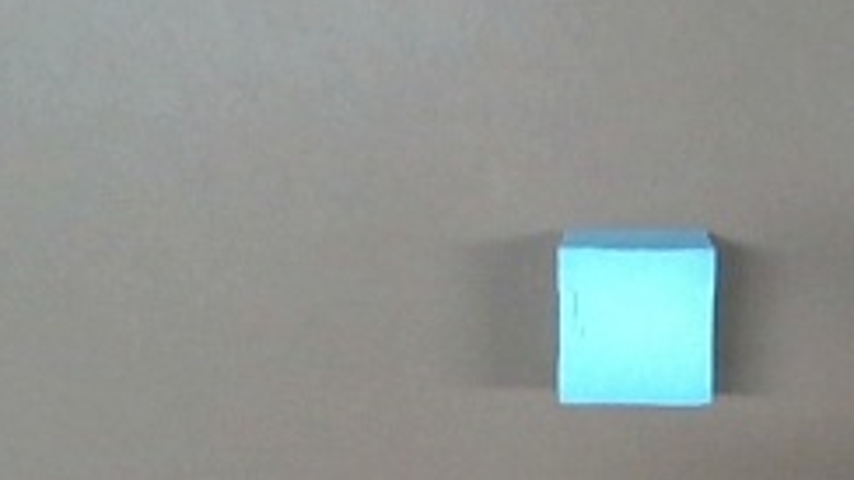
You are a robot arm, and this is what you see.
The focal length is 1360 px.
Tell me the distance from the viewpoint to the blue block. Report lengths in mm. 521
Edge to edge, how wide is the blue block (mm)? 58
